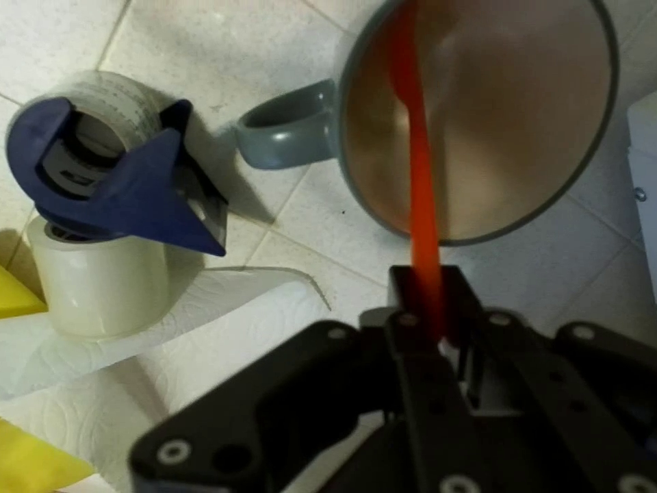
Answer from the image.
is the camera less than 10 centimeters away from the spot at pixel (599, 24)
no
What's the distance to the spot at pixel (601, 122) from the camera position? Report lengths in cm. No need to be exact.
17
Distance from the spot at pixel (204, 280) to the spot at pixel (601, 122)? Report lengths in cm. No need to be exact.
20
